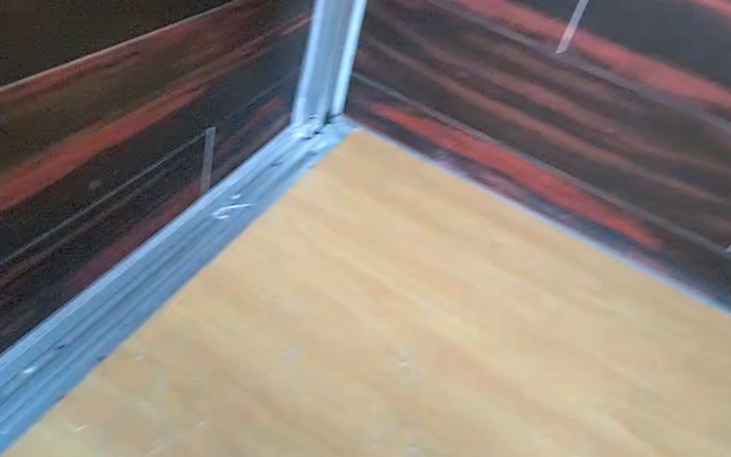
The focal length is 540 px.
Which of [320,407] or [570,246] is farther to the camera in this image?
[570,246]

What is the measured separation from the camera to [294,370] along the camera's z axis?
1.278 ft

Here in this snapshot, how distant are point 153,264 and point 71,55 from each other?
194 mm

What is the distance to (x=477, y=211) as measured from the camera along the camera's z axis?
1.888ft

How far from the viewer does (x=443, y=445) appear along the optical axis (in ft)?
1.244

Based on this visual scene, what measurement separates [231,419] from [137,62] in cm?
23.8

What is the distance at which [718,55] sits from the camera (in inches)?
18.49

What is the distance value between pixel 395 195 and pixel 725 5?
1.050 ft

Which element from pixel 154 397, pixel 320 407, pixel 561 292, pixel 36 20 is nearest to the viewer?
pixel 36 20

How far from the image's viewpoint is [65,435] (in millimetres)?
319

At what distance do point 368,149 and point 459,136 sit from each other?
10.7cm

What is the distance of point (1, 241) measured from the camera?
13.34 inches

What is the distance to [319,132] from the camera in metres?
0.645

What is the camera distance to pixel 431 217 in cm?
54.8

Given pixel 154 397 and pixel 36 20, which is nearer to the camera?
pixel 36 20

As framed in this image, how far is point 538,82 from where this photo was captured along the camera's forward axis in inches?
21.72

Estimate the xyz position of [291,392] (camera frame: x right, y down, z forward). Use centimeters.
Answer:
(-5.1, 10.4, 37.7)

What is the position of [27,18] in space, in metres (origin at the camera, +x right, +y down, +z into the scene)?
(-0.185, -0.108, 0.283)

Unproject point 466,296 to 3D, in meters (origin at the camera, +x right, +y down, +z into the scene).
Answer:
(0.088, 0.054, 0.483)

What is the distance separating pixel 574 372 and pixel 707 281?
232mm

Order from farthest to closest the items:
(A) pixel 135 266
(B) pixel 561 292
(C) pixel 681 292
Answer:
(C) pixel 681 292 → (B) pixel 561 292 → (A) pixel 135 266

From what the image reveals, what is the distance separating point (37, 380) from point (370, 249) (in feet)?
0.896

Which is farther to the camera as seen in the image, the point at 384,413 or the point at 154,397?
the point at 384,413
